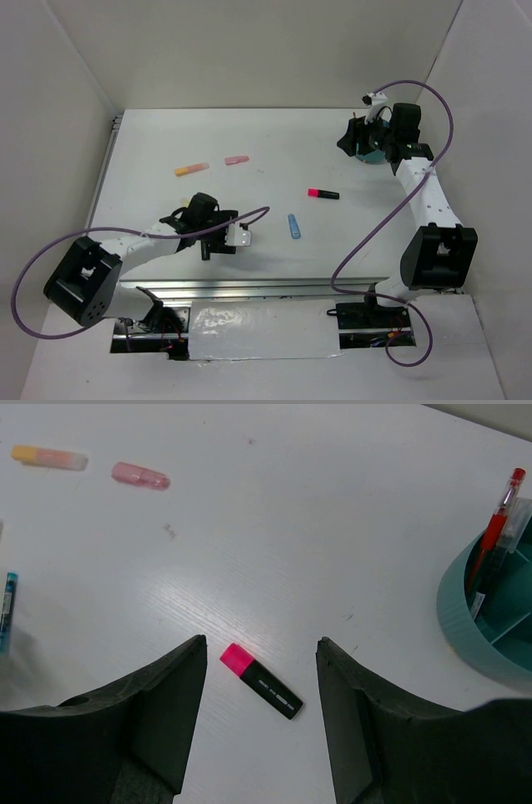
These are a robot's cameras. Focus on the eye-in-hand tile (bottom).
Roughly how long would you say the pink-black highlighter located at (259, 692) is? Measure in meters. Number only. 0.106
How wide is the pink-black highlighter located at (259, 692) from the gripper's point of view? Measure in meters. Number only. 0.027
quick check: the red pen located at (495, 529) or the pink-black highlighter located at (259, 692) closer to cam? red pen
